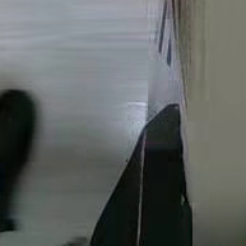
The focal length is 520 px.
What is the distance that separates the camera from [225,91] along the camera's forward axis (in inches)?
2.59

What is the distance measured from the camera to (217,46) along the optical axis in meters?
0.064

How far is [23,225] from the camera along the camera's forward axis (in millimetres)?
708

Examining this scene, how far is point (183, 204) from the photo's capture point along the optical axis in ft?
0.240

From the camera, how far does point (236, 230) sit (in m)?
0.076

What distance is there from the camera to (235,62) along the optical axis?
0.064m

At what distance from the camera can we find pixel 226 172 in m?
0.071

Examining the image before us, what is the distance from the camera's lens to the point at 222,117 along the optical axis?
67 mm

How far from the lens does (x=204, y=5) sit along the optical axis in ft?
0.205

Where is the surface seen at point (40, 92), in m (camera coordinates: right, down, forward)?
(-0.109, -0.042, 0.702)
